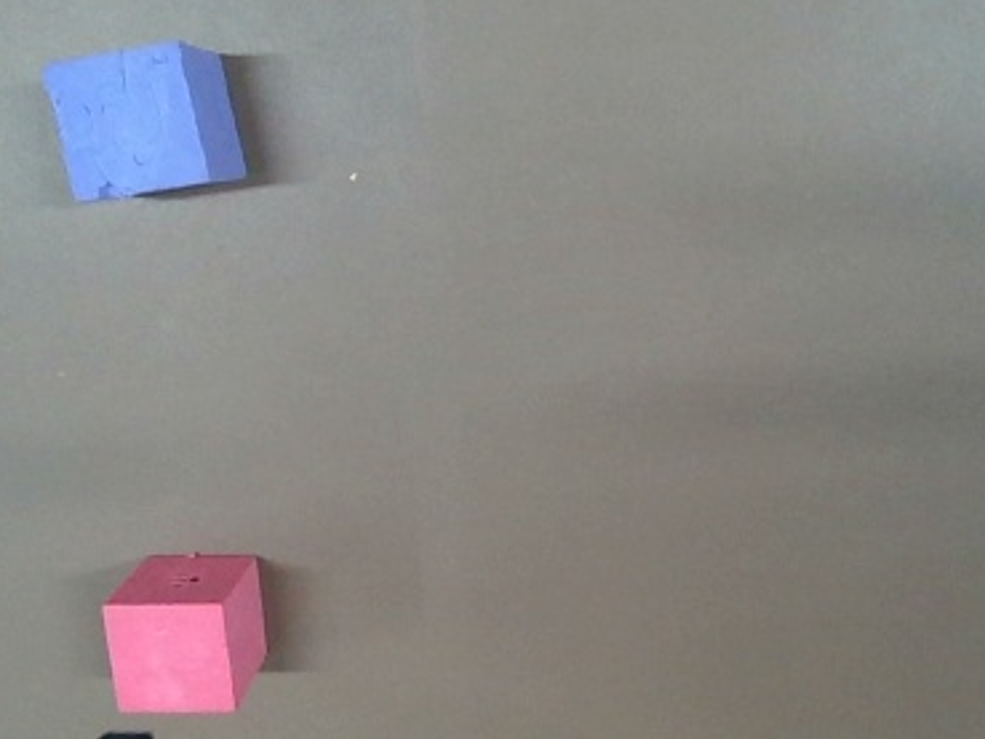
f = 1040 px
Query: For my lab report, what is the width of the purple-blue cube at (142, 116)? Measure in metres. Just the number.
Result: 0.075
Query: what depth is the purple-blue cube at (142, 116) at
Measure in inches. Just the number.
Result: 17.4
